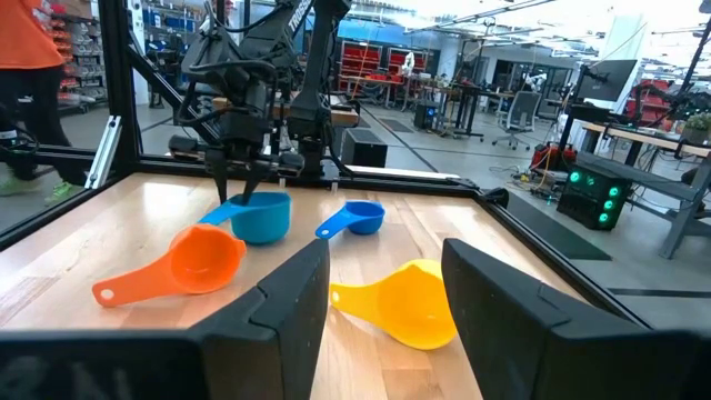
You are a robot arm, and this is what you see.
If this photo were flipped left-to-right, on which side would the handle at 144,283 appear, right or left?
right

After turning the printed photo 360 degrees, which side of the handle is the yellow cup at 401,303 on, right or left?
right

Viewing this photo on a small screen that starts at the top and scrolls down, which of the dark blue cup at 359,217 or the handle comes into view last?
the handle

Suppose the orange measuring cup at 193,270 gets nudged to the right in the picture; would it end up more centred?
yes

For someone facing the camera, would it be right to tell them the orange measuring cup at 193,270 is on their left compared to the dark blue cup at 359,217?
no

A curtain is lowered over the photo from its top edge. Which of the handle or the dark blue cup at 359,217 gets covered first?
the dark blue cup

